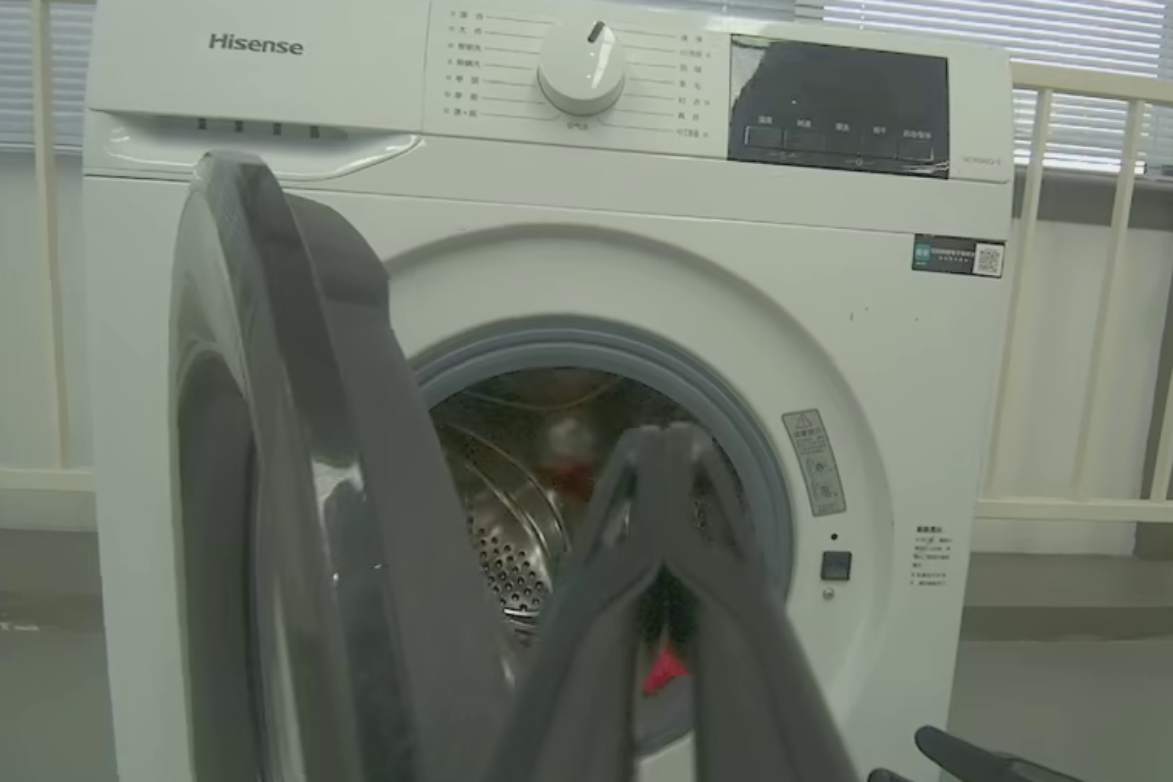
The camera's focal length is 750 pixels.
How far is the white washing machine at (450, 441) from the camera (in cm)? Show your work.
Physical span ≈ 58.4 cm
Edges: (95, 428), (983, 461)
Apparent span = √((983 − 95)² + (461 − 428)²) = 889 px
Depth = focal length × physical span ÷ apparent span = 750 × 58.4 ÷ 889 = 49.3 cm
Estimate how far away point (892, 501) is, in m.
0.52
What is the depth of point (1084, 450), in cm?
155.9
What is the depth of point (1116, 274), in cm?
149.6
